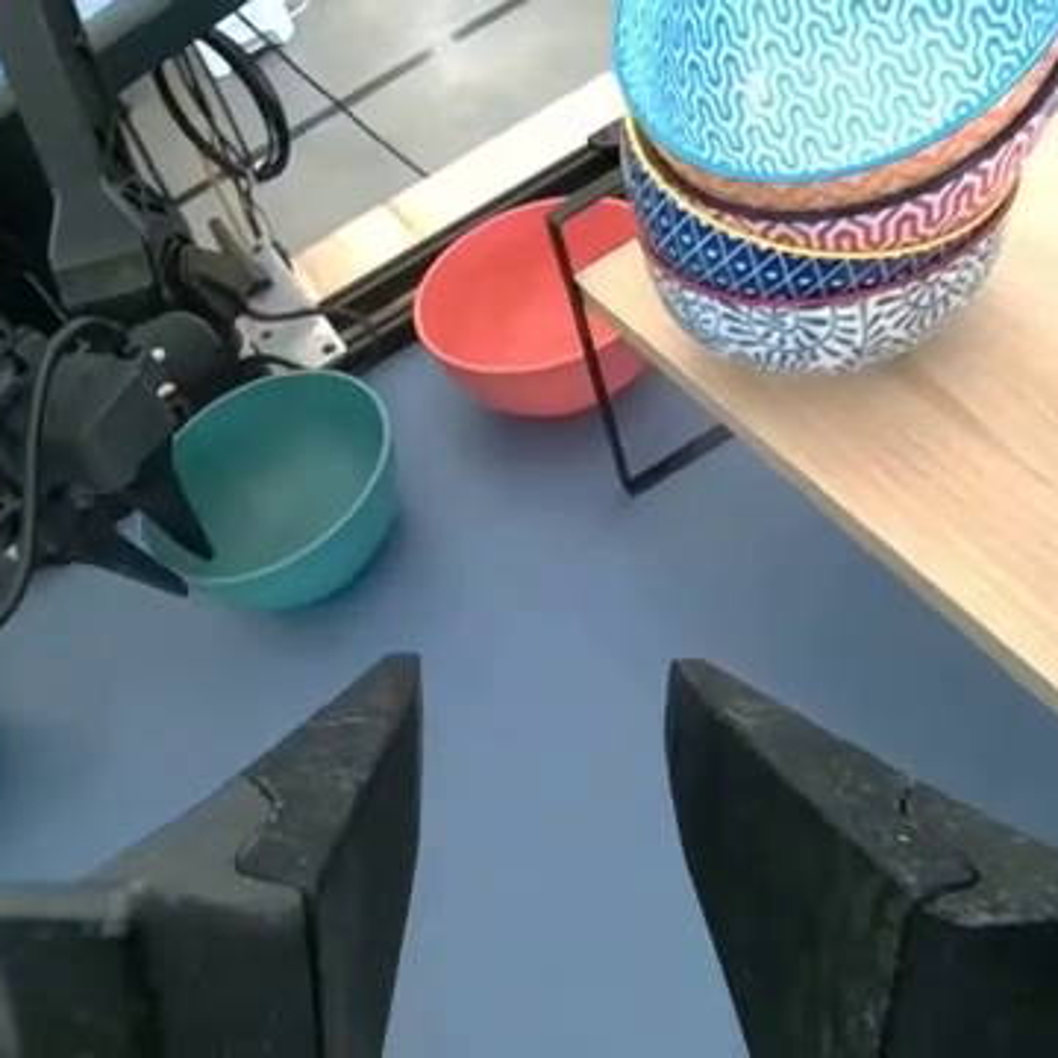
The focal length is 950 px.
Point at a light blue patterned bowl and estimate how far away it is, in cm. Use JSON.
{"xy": [783, 89], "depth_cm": 26.8}
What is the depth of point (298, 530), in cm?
58.7
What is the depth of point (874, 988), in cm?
6.1
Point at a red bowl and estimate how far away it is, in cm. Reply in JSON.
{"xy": [495, 324], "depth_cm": 60.4}
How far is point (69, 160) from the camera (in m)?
0.514
